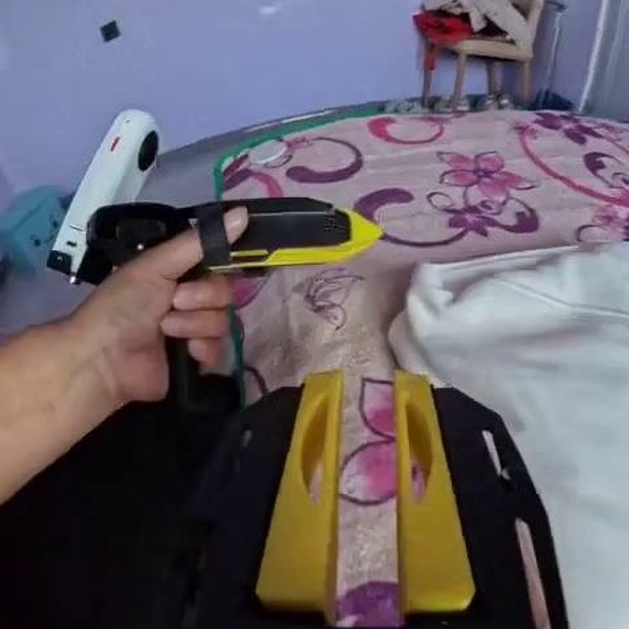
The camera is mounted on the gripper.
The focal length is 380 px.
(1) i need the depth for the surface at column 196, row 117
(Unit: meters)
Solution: 2.055
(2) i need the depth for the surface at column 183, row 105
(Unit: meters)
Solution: 1.973
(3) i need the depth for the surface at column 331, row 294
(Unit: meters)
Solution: 0.332
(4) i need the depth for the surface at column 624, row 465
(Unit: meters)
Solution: 0.185
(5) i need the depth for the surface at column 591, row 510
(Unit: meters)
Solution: 0.168
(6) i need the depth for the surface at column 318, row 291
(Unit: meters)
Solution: 0.338
